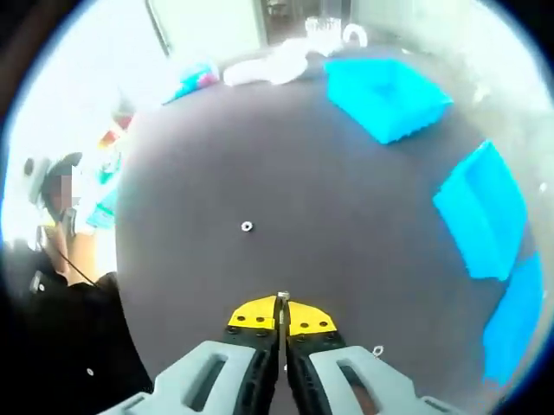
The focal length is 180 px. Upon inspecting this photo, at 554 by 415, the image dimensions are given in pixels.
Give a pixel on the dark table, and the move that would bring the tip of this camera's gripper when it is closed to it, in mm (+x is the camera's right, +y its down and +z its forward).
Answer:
(199, 156), offset (-115, -123, 64)

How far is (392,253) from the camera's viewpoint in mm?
136

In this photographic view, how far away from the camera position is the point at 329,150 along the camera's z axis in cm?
17.8

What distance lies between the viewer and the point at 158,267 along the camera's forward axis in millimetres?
147

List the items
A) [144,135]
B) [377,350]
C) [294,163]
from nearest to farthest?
[377,350] < [294,163] < [144,135]

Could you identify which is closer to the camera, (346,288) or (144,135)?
(346,288)

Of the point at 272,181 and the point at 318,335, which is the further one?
the point at 272,181

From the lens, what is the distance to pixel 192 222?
16.1 cm

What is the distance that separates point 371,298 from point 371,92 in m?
0.197

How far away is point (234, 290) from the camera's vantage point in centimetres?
13.6

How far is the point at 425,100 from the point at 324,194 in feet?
0.803

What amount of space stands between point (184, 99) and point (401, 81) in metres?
0.388

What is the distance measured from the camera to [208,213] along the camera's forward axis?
0.536ft

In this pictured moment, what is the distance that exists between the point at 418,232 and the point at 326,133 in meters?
0.141

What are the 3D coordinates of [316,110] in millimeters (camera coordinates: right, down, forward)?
(37, -130, 204)

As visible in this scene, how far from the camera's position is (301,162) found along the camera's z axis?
0.175m

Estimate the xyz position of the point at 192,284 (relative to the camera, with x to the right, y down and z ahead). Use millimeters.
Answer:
(-84, 64, 139)

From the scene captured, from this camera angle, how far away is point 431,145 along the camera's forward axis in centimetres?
17.6

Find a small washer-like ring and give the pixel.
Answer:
(247, 226)
